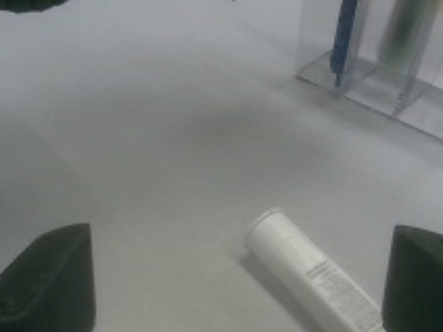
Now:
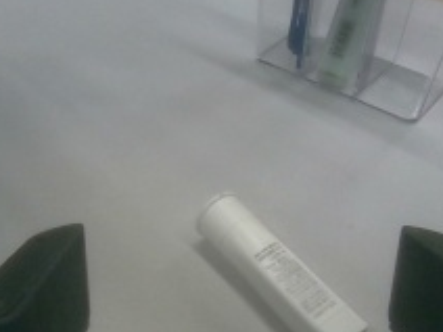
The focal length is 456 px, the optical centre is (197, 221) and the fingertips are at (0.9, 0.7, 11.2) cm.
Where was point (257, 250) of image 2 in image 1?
[308, 268]
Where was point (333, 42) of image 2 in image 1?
[377, 64]
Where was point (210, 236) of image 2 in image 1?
[257, 252]
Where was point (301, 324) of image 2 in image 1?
out of view
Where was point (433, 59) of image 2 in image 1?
out of view
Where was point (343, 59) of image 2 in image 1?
[382, 79]
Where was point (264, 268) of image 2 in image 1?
[316, 286]
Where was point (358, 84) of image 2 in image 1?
[398, 105]
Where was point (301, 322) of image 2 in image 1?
out of view
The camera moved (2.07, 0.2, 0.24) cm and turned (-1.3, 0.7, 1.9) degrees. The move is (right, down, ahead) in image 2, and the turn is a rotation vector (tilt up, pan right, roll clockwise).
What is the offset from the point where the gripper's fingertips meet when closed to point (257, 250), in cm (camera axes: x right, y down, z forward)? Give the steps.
Same point in image 1: (308, 268)
Lens distortion: small
Without the rotation = (308, 268) rotated by (1.3, -0.7, -1.9) degrees = (303, 254)
Shift in x = 303 - 257 = 46 px
Pixels from centre = 303 - 197 = 106 px
Depth = (focal length * move right - pixels from centre * move ahead) / shift = (456 * 2.07 - 106 * 0.24) / 46 = (943.92 - 25.44) / 46 = 918.48 / 46 = 20.0 cm
Right of the camera = (x - centre x) * depth / focal length = (257 - 197) * 20.0 / 456 = 2.6 cm
Down from the camera = (y - centre y) * depth / focal length = (250 - 221) * 20.0 / 456 = 1.3 cm
Offset = (right, down, depth) - fingertips = (2.6, 1.3, 20.0) - (0.9, 0.7, 11.2) = (1.7, 0.6, 8.8) cm
Between the fingers? no
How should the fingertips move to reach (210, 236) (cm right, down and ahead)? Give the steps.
Same point in image 1: (257, 252)
Lens distortion: small
Without the rotation = (257, 252) rotated by (1.3, -0.7, -1.9) degrees = (252, 240)
Shift in x = 252 - 210 = 42 px
Pixels from centre = 252 - 197 = 55 px
Depth = (focal length * move right - pixels from centre * move ahead) / shift = (456 * 2.07 - 55 * 0.24) / 42 = (943.92 - 13.2) / 42 = 930.72 / 42 = 22.2 cm
Right of the camera = (x - centre x) * depth / focal length = (210 - 197) * 22.2 / 456 = 0.6 cm
Down from the camera = (y - centre y) * depth / focal length = (236 - 221) * 22.2 / 456 = 0.7 cm
Offset = (right, down, depth) - fingertips = (0.6, 0.7, 22.2) - (0.9, 0.7, 11.2) = (-0.3, 0.0, 11.0) cm
Between the fingers? no
